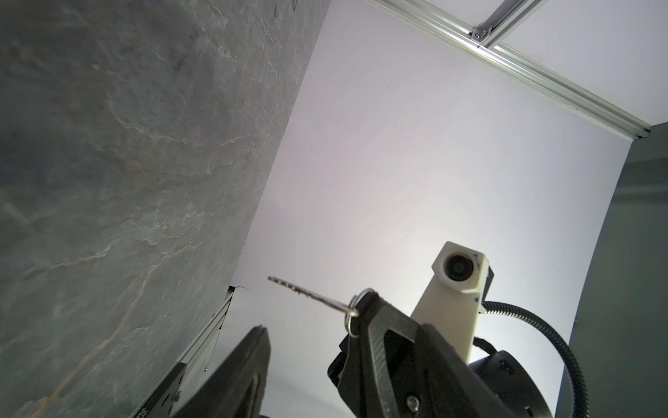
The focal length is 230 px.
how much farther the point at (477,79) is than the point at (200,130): 0.471 meters
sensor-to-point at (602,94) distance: 0.644 meters
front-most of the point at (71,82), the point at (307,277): the point at (71,82)
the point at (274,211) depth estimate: 0.526 meters
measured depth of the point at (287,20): 0.258 meters
